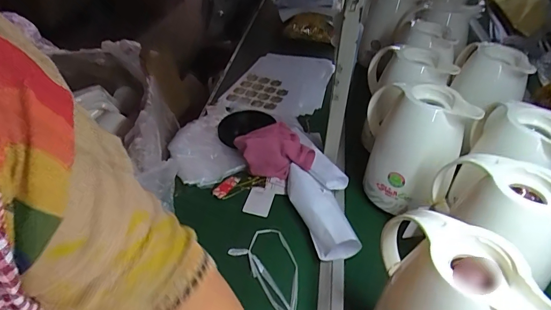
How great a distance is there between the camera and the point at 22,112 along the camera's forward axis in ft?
0.681

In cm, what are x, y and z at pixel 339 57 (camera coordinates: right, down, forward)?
(11.8, -17.9, 70.4)

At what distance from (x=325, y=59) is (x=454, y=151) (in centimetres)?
64.2

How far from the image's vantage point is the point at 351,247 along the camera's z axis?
0.650 m

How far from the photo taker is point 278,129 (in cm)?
86.8

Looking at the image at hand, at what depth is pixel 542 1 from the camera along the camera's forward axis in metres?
1.392

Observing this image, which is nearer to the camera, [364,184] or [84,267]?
[84,267]

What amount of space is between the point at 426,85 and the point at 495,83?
0.263m

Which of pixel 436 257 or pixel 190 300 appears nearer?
pixel 190 300

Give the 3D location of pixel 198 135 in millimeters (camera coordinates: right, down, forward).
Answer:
(-181, -45, 898)

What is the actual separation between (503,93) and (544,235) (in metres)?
0.474

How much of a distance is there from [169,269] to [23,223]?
112 millimetres

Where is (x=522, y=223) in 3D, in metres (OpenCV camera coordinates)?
(0.308, 0.086, 0.477)

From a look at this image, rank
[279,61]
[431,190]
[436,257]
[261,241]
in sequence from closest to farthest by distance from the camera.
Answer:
[436,257] → [431,190] → [261,241] → [279,61]

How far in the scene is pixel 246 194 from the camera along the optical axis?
2.561 ft

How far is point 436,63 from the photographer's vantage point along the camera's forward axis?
776 millimetres

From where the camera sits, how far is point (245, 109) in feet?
3.288

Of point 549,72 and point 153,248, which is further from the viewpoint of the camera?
point 549,72

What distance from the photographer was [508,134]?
2.094 feet

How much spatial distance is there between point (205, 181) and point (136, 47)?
0.526 m

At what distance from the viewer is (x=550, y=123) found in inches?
24.21

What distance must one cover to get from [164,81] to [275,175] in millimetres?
542

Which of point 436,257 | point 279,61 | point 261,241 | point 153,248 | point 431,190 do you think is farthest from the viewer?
point 279,61
